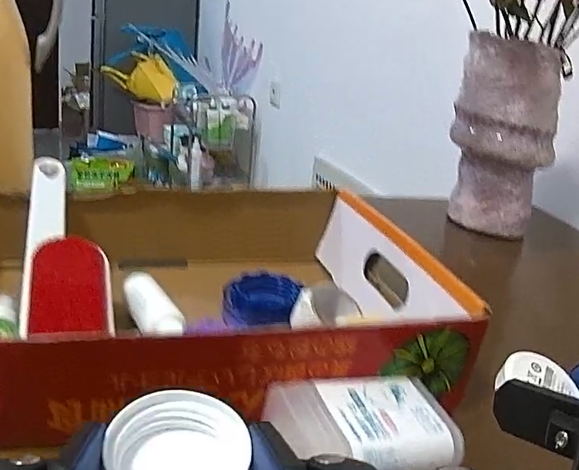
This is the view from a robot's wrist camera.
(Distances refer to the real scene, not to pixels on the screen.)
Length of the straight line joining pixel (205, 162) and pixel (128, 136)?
Approx. 0.98 metres.
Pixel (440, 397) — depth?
Approx. 0.33 metres.
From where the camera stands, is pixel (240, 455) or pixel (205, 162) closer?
Pixel (240, 455).
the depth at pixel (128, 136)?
Approx. 2.97 metres.
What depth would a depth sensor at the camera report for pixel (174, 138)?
Approx. 2.40 metres.
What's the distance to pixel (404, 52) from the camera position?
Approx. 1.27 metres.
